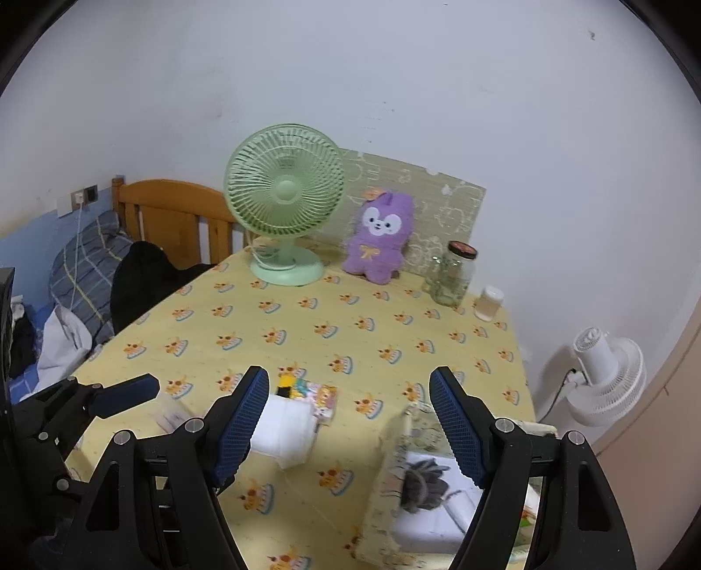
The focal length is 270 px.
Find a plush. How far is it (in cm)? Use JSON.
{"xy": [385, 218], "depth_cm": 59.1}
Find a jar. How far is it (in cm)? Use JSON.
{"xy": [449, 290], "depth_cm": 58.6}
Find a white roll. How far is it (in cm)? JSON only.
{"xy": [285, 430], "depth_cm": 25.9}
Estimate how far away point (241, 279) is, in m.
0.545
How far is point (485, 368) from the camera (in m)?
0.441
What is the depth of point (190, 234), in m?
0.850
